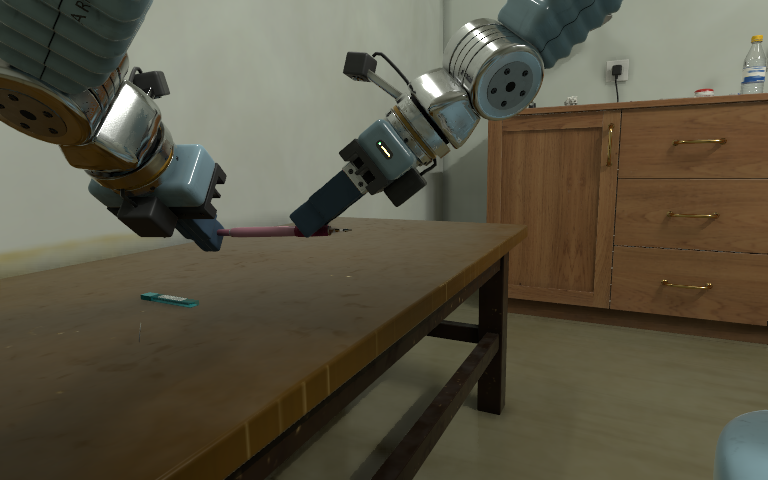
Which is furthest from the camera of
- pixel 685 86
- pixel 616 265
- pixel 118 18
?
pixel 685 86

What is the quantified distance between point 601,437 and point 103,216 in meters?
1.108

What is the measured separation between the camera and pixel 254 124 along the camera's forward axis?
115.2cm

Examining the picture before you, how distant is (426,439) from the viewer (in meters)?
0.710

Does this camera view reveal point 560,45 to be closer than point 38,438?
No

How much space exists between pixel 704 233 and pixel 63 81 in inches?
70.51

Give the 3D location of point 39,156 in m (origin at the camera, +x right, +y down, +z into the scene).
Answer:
(-0.532, -0.129, 0.733)

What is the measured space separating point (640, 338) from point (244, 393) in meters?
1.647

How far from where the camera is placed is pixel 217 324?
0.471 metres

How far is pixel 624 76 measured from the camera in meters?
1.953

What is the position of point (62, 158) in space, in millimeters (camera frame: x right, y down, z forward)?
(-517, -131, 763)

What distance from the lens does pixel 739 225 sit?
1519 millimetres

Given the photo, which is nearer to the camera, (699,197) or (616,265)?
(699,197)

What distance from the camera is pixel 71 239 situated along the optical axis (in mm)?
783

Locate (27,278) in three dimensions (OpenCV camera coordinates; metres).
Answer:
(-0.512, 0.055, 0.682)

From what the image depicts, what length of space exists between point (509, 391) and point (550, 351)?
1.094ft

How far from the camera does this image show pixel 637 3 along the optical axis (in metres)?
1.902

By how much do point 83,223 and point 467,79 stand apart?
0.707m

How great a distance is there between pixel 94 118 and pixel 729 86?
2.187 meters

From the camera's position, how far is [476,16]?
2187 mm

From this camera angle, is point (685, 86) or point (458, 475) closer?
point (458, 475)

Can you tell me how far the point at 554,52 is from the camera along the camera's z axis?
0.408 metres

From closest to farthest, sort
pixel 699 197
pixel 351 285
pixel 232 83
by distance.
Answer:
pixel 351 285 → pixel 232 83 → pixel 699 197
